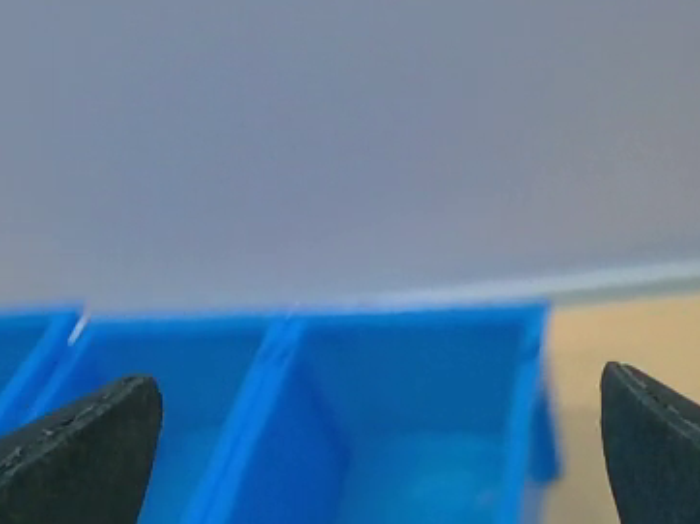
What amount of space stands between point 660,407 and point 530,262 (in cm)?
46.6

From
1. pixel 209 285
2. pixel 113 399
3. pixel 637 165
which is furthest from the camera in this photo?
pixel 209 285

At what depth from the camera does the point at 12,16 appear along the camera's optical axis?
0.521m

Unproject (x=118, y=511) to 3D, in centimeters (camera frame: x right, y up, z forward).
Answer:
(-3.9, -4.2, 12.9)

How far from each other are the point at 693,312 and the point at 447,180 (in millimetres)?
190

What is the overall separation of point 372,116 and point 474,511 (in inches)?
10.30

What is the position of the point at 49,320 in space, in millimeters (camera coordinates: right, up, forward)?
(-195, -38, 511)

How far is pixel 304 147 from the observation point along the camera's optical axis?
0.544m

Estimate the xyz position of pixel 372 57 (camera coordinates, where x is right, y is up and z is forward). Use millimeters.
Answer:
(15, 129, 486)

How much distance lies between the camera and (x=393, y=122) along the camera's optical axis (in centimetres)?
51.5

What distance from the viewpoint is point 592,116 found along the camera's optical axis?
0.481 meters

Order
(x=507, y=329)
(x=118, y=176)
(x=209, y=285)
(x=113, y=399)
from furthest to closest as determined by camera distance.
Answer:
(x=209, y=285) > (x=118, y=176) > (x=507, y=329) > (x=113, y=399)

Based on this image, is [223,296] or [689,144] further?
[223,296]

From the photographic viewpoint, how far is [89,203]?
2.050ft

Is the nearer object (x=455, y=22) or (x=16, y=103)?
(x=455, y=22)

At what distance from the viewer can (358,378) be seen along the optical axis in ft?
1.510

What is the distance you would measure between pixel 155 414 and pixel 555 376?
1.273 feet

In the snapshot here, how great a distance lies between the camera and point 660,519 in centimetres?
11.1

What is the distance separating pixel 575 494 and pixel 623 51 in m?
0.262

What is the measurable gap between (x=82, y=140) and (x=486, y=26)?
0.310m

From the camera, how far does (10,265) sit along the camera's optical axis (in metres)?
0.699

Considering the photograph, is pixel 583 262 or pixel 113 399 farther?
pixel 583 262

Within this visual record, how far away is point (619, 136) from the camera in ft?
1.594
